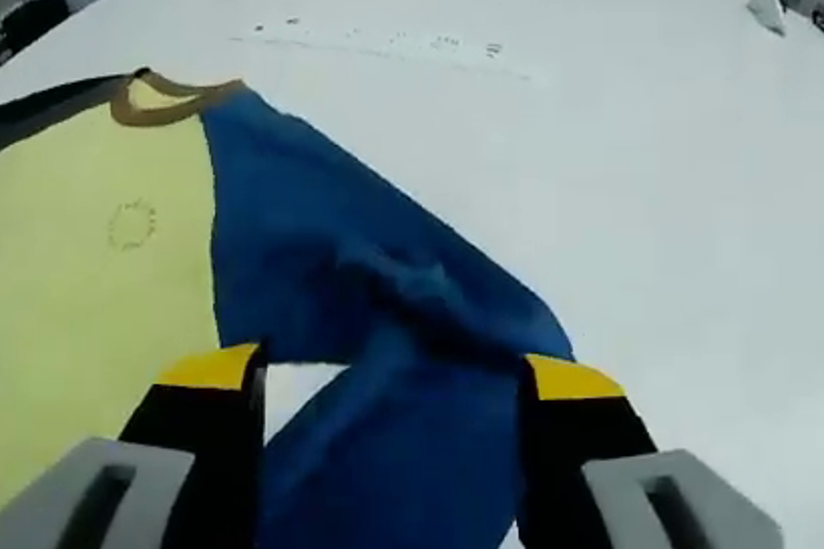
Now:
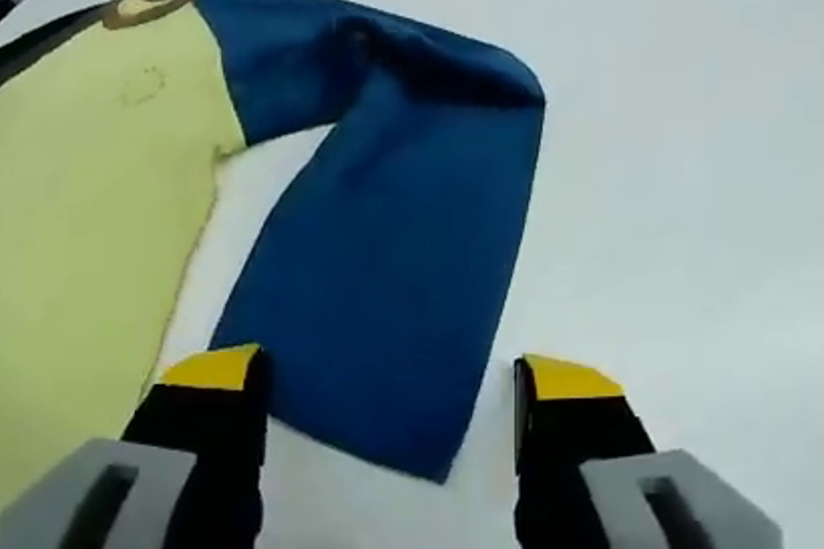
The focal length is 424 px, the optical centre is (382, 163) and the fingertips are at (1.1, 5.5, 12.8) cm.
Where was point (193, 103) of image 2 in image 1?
[175, 282]
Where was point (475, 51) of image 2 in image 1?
[504, 310]
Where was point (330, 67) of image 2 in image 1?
[330, 299]
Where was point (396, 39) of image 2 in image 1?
[408, 296]
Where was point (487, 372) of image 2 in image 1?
out of view
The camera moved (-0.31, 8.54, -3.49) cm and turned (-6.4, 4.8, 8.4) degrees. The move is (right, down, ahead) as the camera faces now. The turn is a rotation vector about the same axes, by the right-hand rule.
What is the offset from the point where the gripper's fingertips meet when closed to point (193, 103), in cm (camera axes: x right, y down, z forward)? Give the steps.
In image 1: (175, 282)
Lens distortion: too large to triangulate
Depth by eye ≈ 21.4 cm
Right of the camera ≈ -10.3 cm
Down from the camera ≈ -3.3 cm
Offset = (right, down, depth) − fingertips = (-10.3, -3.3, 21.4) − (1.1, 5.5, 12.8) = (-11.4, -8.8, 8.6) cm
If I closed now, would that point be between the fingertips? no
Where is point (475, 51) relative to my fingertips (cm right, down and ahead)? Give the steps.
In image 1: (504, 310)
Lens distortion: small
With the camera's turn undone = (504, 310) rotated by (6.4, -4.8, -8.4) degrees = (479, 241)
Disparity in y = 241 − 51 = 190 px
Pixels from centre = 241 − 163 = 78 px
Depth = (focal length × move down − pixels from centre × move ahead) / disparity = (424 × 8.54 − 78 × (-3.49)) / 190 = (3620.96 − (-272.22)) / 190 = 3893.18 / 190 = 20.5 cm
Right of the camera ≈ 4.7 cm
Down from the camera ≈ -5.7 cm
Offset = (right, down, depth) − fingertips = (4.7, -5.7, 20.5) − (1.1, 5.5, 12.8) = (3.6, -11.2, 7.7) cm
If I closed now, would that point be between the fingertips? no
